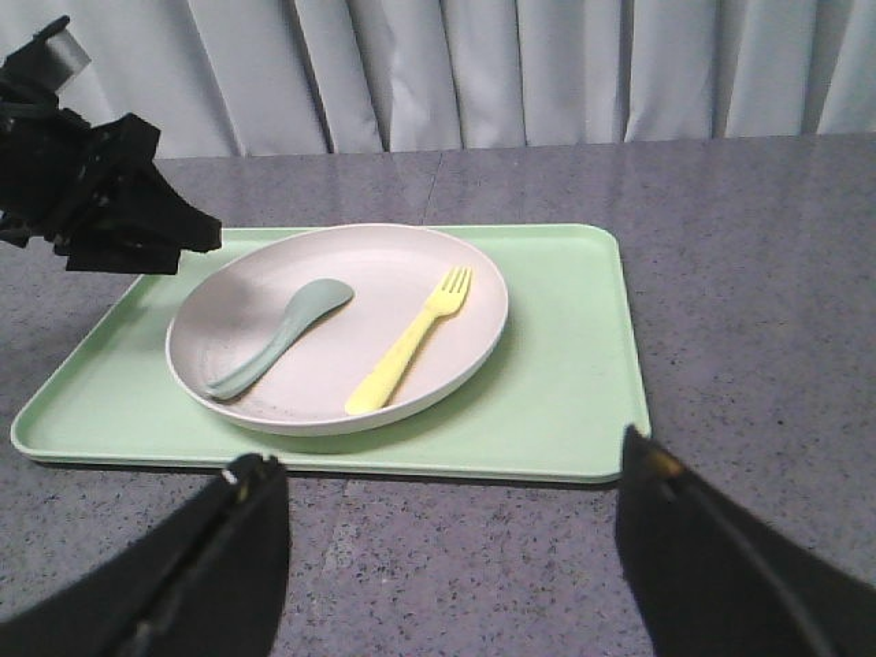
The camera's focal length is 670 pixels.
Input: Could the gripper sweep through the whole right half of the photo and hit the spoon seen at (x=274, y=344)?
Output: no
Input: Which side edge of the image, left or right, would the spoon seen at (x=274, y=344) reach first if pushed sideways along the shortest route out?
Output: left
